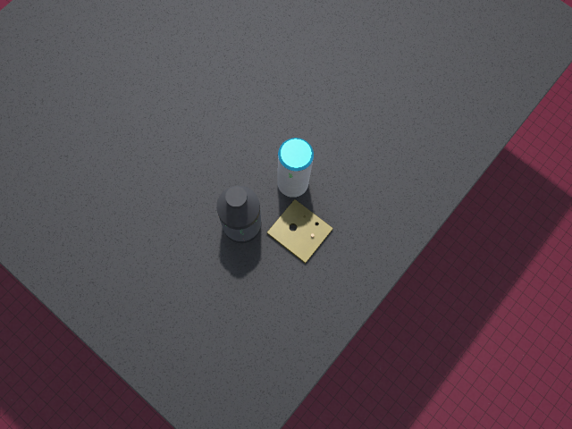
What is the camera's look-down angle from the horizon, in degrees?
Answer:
74
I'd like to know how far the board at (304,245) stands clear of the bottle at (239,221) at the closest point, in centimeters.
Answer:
1.2
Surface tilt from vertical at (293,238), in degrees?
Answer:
90
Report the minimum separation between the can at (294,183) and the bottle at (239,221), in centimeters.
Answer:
5.4
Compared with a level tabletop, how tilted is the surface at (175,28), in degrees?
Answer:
0
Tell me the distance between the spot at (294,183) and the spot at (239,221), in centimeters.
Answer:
11.7
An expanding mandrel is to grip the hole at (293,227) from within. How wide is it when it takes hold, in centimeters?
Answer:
1.4
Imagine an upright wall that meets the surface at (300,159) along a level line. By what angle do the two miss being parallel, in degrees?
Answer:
90
